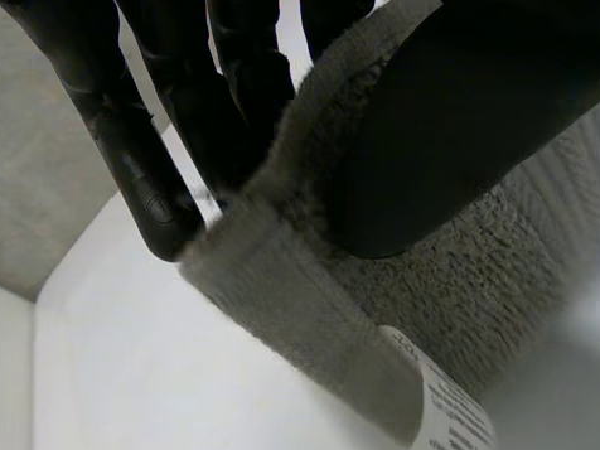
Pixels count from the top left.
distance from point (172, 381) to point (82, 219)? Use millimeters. Around 447 mm.
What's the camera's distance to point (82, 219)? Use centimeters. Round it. The depth is 72 cm.
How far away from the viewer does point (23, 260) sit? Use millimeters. 701 mm from the camera.
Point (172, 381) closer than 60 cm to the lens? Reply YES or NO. YES.
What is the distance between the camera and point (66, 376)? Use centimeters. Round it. Around 48 cm.
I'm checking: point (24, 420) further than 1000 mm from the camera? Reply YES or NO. NO.
